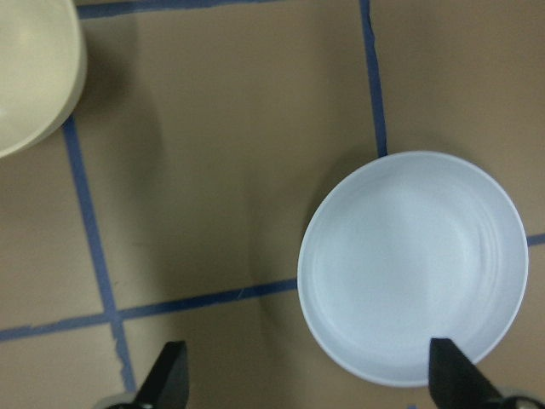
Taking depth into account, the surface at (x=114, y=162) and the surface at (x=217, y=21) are 15cm apart.
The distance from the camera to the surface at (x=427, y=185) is 35cm.
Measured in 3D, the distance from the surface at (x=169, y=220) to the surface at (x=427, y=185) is 23cm.
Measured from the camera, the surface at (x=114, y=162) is 33cm away.
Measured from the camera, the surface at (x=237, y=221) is 35cm away.
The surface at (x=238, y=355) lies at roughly 37cm from the camera.
